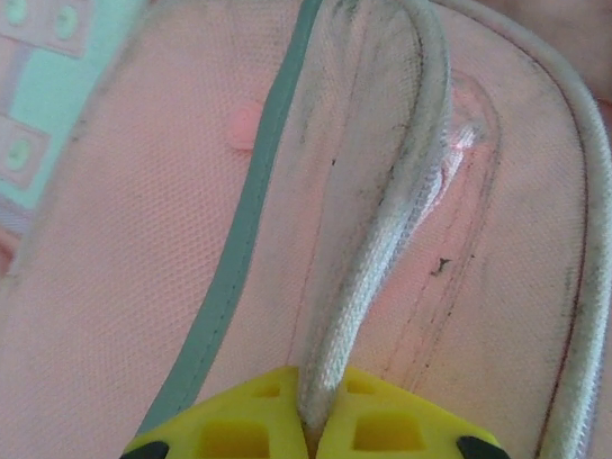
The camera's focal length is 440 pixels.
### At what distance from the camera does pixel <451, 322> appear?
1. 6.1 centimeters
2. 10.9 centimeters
2.

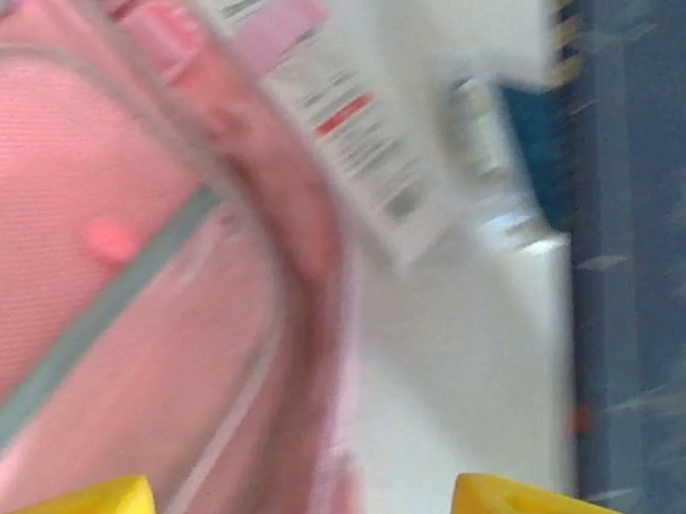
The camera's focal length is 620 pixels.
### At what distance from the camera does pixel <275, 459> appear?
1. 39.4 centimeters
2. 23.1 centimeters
2.

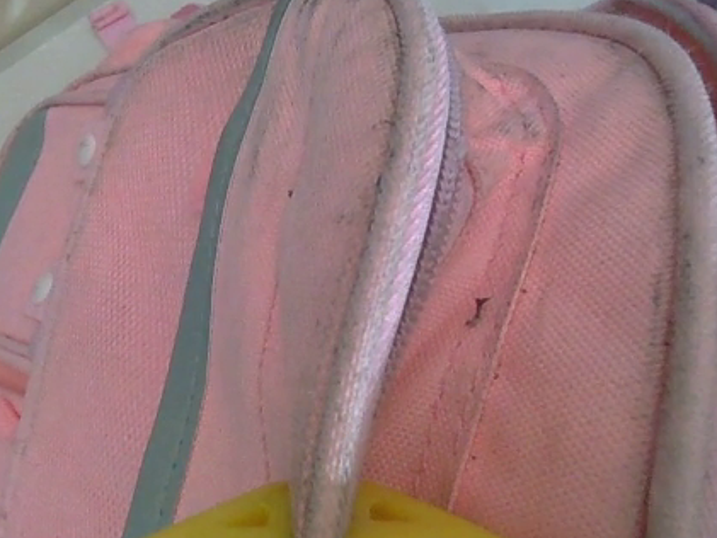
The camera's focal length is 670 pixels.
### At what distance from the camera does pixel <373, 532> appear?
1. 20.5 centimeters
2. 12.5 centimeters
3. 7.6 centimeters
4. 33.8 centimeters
3.

